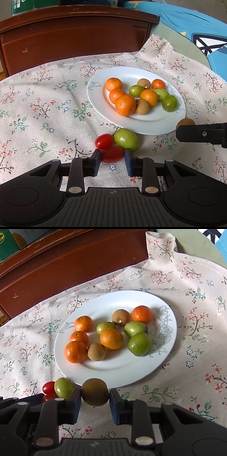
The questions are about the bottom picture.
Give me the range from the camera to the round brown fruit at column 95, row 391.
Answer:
About 13.2 cm.
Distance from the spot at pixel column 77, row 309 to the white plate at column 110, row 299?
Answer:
About 6.7 cm.
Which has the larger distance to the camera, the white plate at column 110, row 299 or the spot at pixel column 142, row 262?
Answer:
The spot at pixel column 142, row 262.
